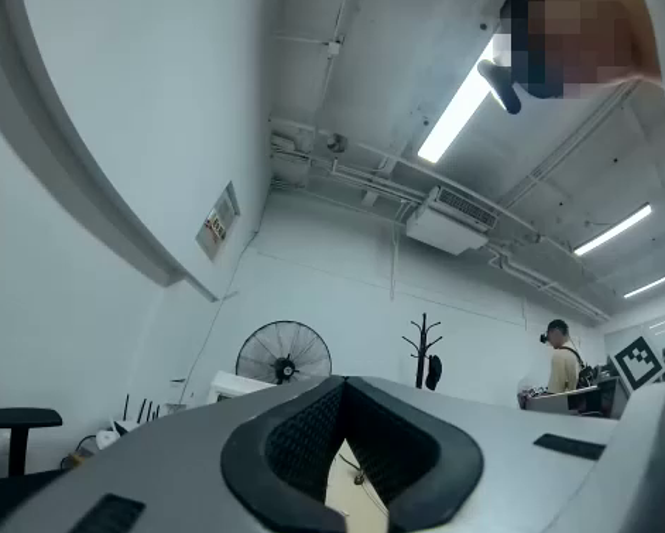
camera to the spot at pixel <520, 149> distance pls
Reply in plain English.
The depth is 1.61 meters.
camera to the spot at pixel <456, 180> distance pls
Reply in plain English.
The depth is 2.30 meters.
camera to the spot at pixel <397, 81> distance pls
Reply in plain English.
The depth is 1.42 meters.
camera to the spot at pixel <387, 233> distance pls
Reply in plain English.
The depth is 2.78 meters.
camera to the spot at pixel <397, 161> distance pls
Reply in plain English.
The depth is 2.30 meters.
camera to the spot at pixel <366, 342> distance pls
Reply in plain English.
The depth is 2.17 meters.
